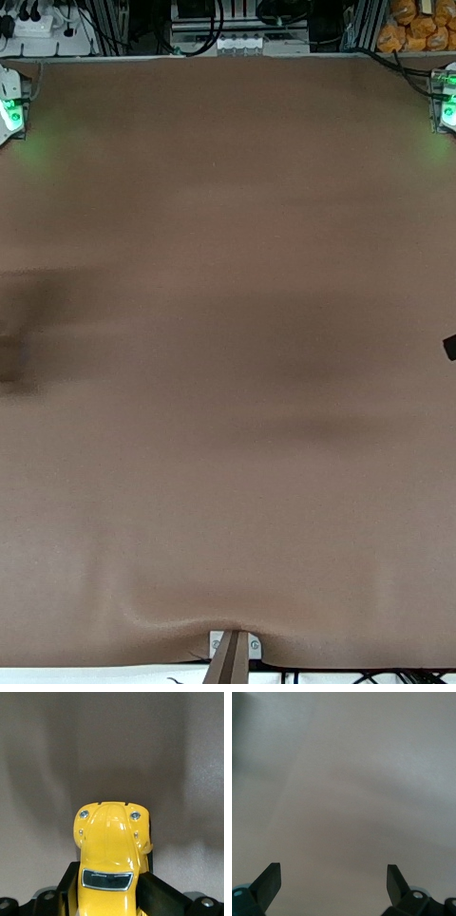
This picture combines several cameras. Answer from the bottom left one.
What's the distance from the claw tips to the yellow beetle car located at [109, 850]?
1.6 in

